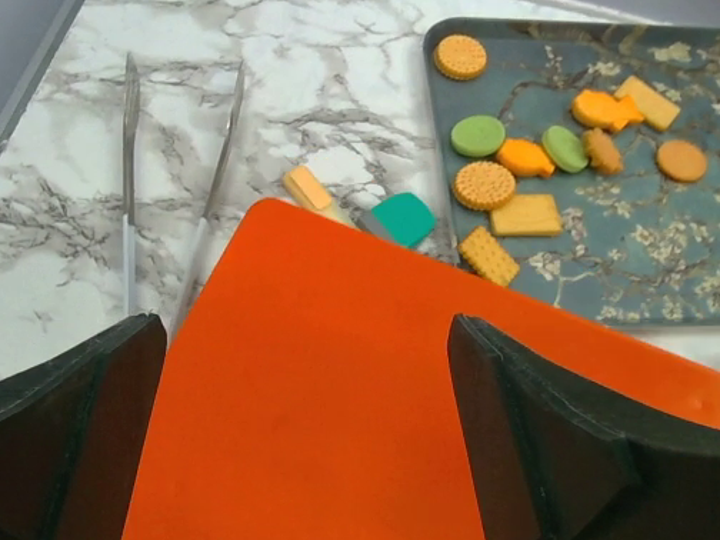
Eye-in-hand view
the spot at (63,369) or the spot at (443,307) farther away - The spot at (443,307).
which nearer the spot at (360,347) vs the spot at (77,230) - The spot at (360,347).
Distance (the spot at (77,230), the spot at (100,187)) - 0.040 m.
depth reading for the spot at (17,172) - 0.426 m.
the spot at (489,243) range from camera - 0.434 m.
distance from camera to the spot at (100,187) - 0.430 m.
